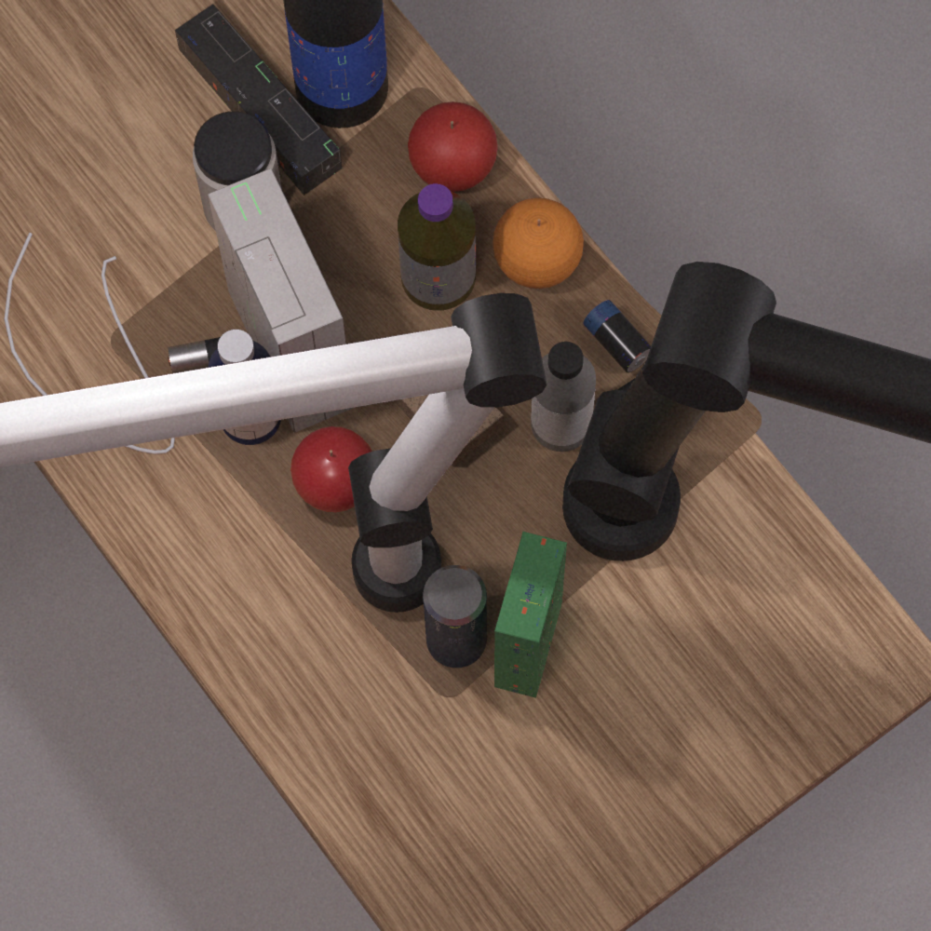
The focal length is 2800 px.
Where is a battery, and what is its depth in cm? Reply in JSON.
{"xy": [192, 355], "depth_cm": 252.2}
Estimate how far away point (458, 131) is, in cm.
254.2
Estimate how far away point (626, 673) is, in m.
2.44
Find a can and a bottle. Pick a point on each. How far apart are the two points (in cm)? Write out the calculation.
Can: at (455, 615), depth ≈ 232.1 cm
Bottle: at (564, 398), depth ≈ 240.6 cm
Gap across the image ≈ 20.4 cm
Depth gap = 240.6 - 232.1 = 8.5 cm
Straight-line distance = √(gap across the image² + depth gap²) = √(20.4² + 8.5²) = 22.1 cm
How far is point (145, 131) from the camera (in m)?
2.63
